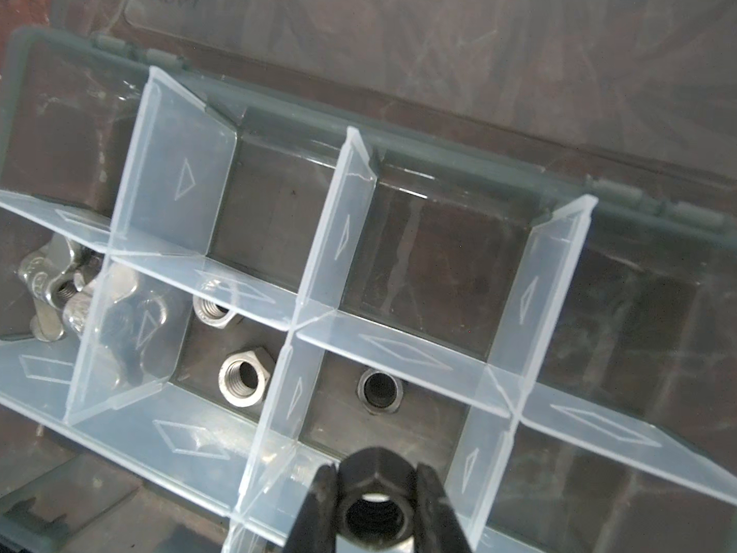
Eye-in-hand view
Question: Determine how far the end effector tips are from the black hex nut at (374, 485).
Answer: ~0.012m

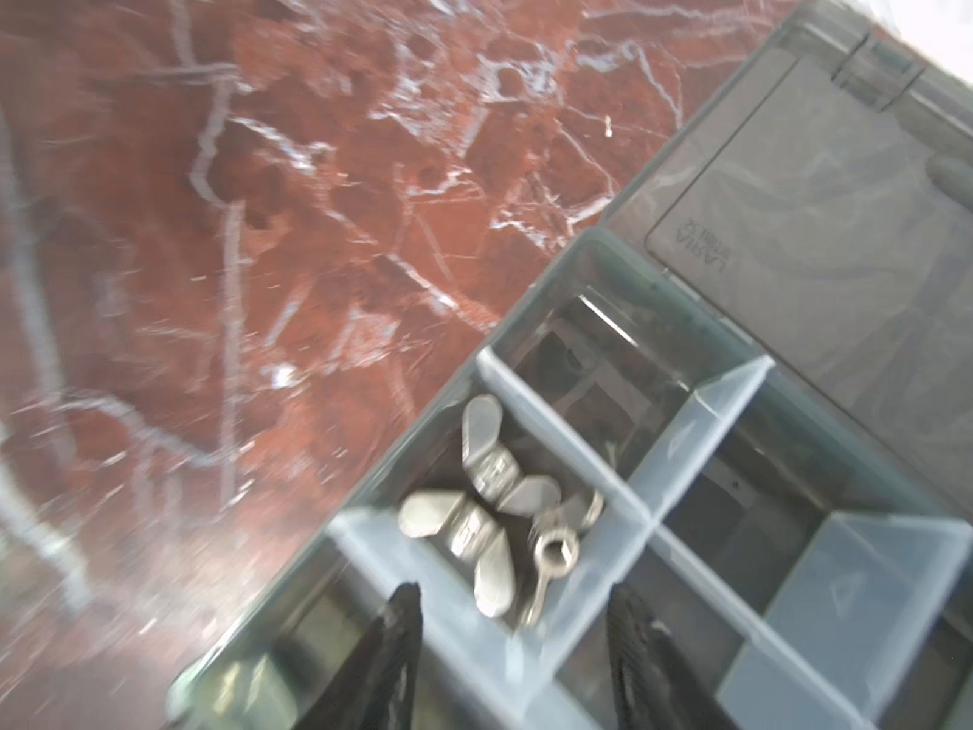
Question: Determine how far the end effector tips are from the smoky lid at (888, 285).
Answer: ~0.230m

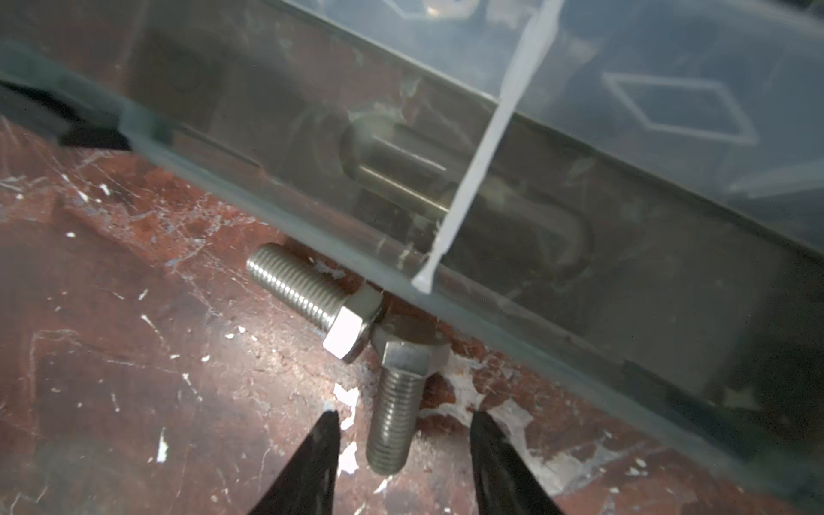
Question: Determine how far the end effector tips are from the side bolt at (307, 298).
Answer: ~0.049m

